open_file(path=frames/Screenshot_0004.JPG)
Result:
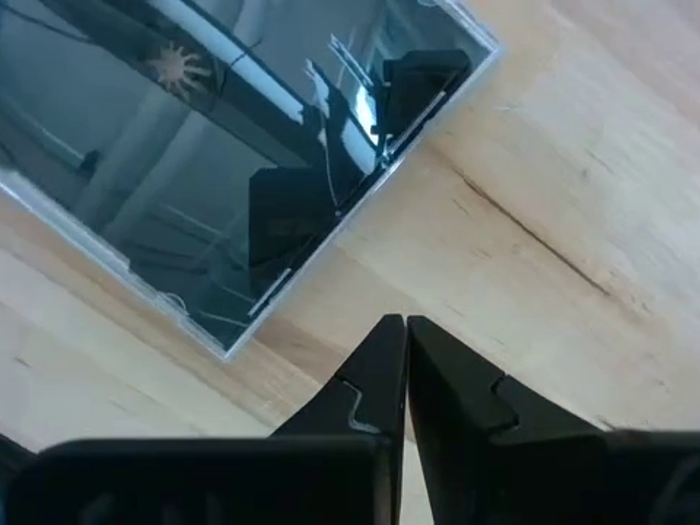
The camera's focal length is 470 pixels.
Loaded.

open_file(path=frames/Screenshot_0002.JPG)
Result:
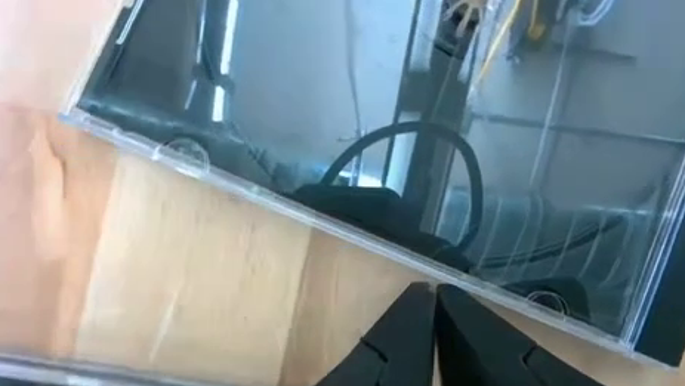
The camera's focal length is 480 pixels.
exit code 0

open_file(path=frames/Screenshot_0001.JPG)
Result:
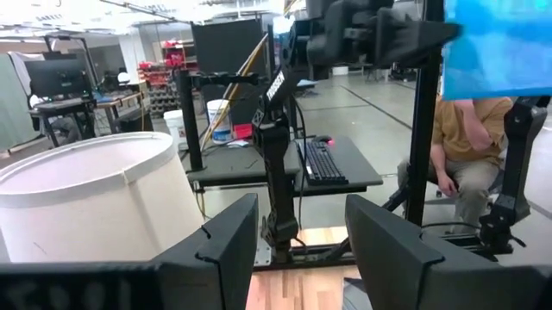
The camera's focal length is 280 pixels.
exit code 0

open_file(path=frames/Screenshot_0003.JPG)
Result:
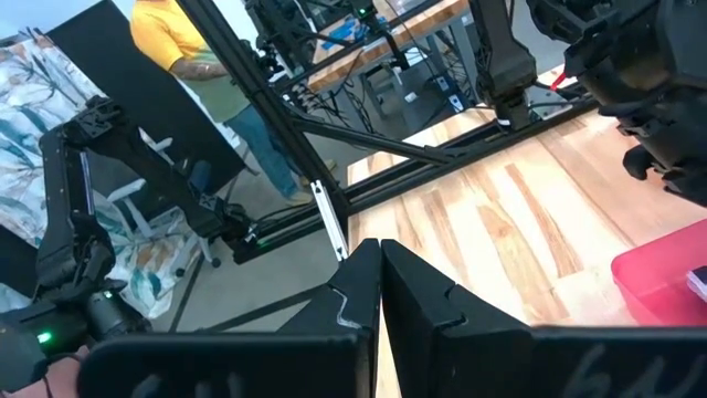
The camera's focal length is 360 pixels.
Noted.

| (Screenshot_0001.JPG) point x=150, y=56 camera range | 4772 mm |
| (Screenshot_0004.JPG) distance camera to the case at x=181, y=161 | 148 mm |
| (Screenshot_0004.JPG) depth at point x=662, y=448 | 34 mm |
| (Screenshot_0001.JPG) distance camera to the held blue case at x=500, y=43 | 252 mm |
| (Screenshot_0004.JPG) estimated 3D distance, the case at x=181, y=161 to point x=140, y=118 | 17 mm |
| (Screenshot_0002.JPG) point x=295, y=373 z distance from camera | 98 mm |
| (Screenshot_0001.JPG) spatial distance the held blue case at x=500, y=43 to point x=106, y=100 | 4591 mm |
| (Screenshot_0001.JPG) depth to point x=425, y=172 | 674 mm |
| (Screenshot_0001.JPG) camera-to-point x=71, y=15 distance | 4133 mm |
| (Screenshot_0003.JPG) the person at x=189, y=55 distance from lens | 1759 mm |
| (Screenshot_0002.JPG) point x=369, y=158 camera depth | 102 mm |
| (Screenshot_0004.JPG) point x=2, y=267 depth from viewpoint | 168 mm |
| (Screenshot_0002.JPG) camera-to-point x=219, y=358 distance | 98 mm |
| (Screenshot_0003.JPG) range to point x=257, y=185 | 3212 mm |
